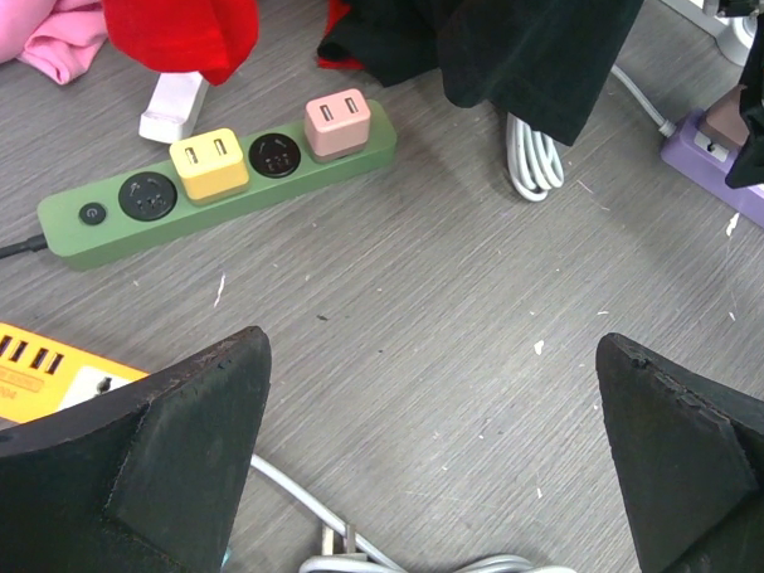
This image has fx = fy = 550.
[request] If I add a logo on one half, which half makes it overlap the yellow plug at x=205, y=156, left or right?
[reply] left
[request] To move the yellow plug at x=205, y=156 toward the middle of the image, do I slide it left or right?
[reply] right
